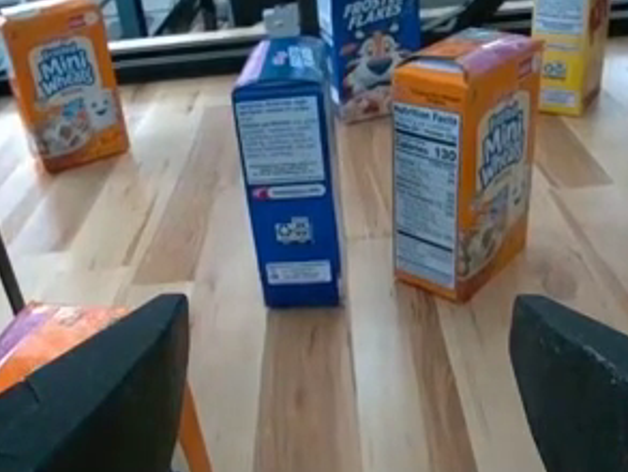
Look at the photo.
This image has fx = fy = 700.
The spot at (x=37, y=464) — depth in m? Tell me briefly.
The scene depth at the spot at (x=37, y=464) is 0.059 m.

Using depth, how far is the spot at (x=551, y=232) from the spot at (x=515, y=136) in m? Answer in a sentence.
Measured in 3D, the distance from the spot at (x=551, y=232) to the spot at (x=515, y=136) is 0.089 m.

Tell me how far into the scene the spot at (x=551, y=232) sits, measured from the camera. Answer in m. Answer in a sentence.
The estimated depth of the spot at (x=551, y=232) from the camera is 0.411 m.

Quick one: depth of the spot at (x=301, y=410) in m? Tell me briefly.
The spot at (x=301, y=410) sits 0.310 m from the camera.

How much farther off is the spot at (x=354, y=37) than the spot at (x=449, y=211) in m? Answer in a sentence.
Compared with the spot at (x=449, y=211), the spot at (x=354, y=37) is farther from the lens by 0.213 m.

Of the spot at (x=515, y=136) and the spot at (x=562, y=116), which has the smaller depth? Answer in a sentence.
For the spot at (x=515, y=136) versus the spot at (x=562, y=116), closer to the camera is the spot at (x=515, y=136).

